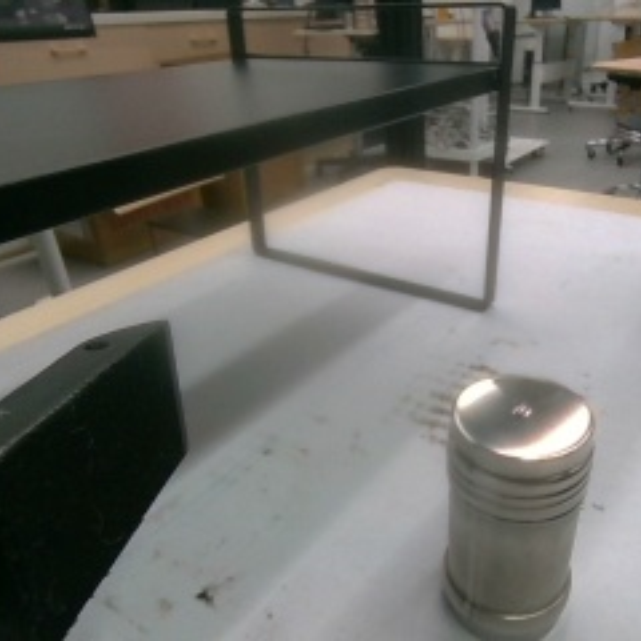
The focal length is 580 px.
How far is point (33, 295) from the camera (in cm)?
197.6
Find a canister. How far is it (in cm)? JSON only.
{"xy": [516, 503], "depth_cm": 15.4}
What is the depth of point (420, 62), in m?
0.354
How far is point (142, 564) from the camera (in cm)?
21.6
